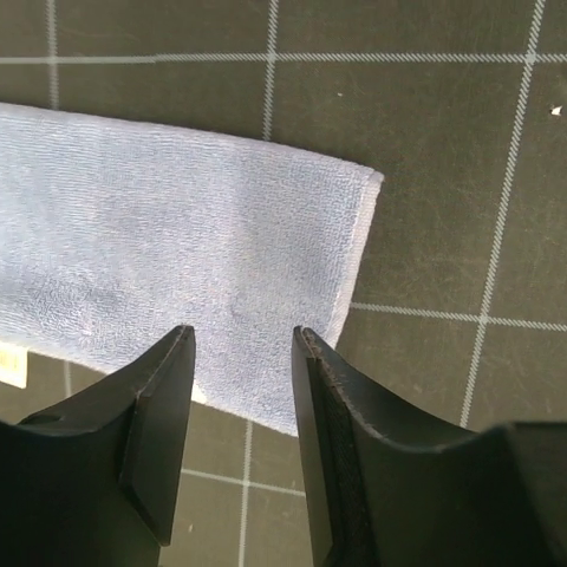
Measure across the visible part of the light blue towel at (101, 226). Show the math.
True size ≈ 11.5 cm
Edges: (68, 358), (129, 121)
Size in the image = sqrt((129 - 68)^2 + (358 - 121)^2) = 245 px
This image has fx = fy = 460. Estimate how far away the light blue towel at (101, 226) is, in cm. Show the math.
Depth = focal length * true size / size in the image = 460 * 11.5 / 245 = 21.6 cm
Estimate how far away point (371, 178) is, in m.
0.173
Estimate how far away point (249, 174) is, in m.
0.188
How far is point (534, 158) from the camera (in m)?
0.188
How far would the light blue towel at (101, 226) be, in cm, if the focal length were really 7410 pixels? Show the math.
Depth = focal length * true size / size in the image = 7410 * 11.5 / 245 = 347.8 cm
